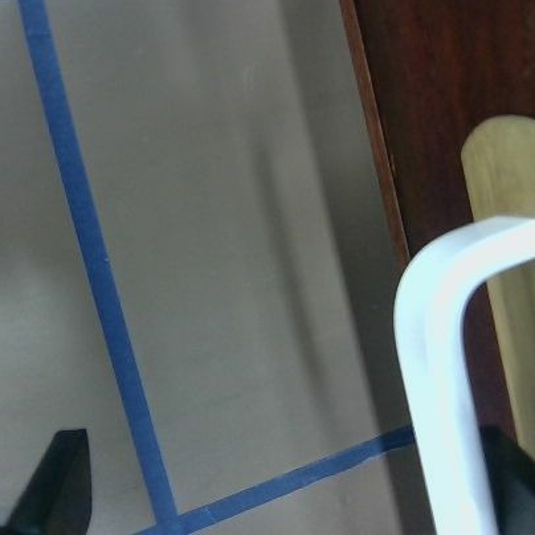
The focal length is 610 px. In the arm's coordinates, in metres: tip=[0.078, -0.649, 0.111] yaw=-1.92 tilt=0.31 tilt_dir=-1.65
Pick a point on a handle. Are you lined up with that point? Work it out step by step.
Handle: pixel (446, 351)
Spot straight below the gripper: (178, 344)
Offset right in the picture ≈ 0.028 m
Offset up in the picture ≈ 0.028 m
Picture right, in the arm's axes = (cos(yaw), sin(yaw)) = (cos(-1.92), sin(-1.92)) = (-0.342, -0.940)
Picture up, in the arm's axes = (-sin(yaw), cos(yaw)) = (0.940, -0.342)
Move = offset right × picture right + offset up × picture up = 0.028 × (-0.342, -0.940) + 0.028 × (0.940, -0.342) = (0.017, -0.036) m
Target = tip + move = (0.078, -0.649) + (0.017, -0.036) = (0.095, -0.685) m
Length of the move = √(0.017² + (-0.036)²) = 0.040 m
Lined up (within 0.02 m)? 0.040 ≥ 0.02, so no
